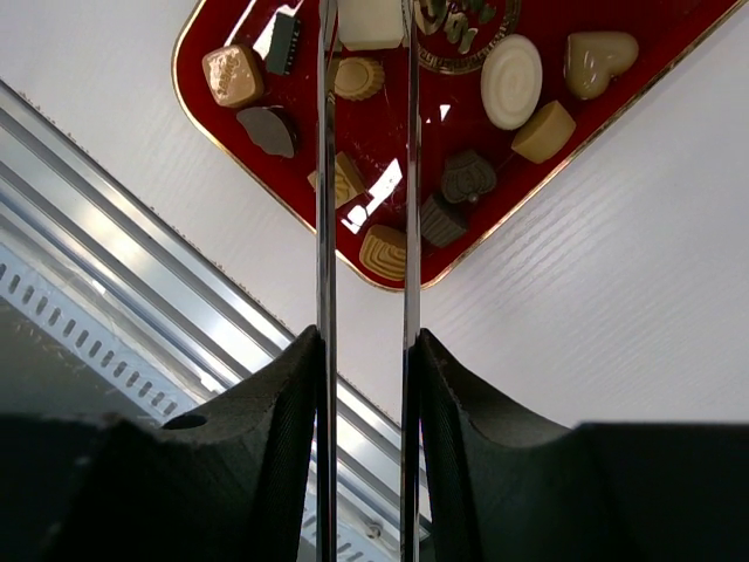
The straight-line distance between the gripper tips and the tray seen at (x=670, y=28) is 178 mm.
